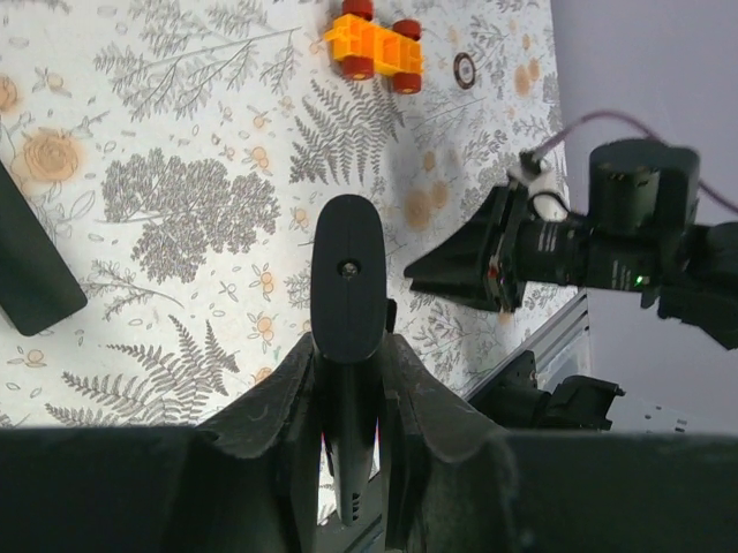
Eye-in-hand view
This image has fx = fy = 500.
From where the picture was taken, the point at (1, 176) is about 0.257 m away.
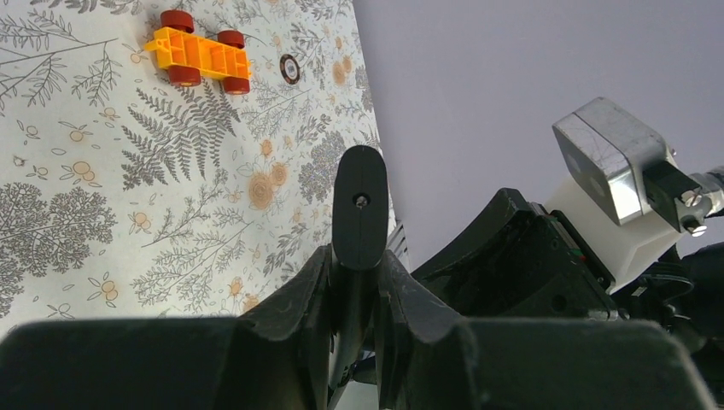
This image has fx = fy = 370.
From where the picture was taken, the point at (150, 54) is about 0.330 m away.
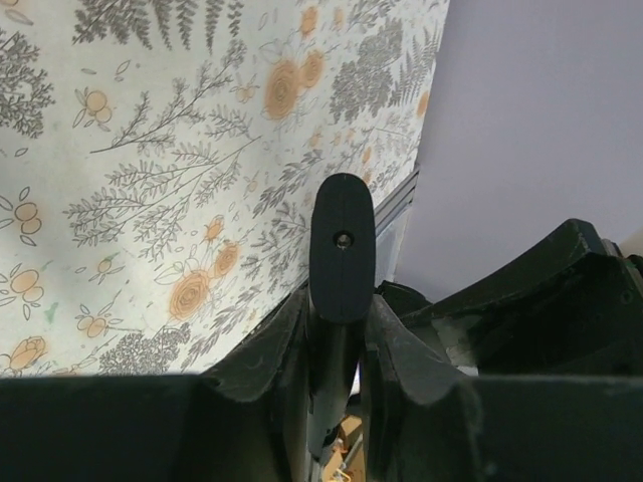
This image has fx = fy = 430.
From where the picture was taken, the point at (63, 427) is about 0.032 m away.
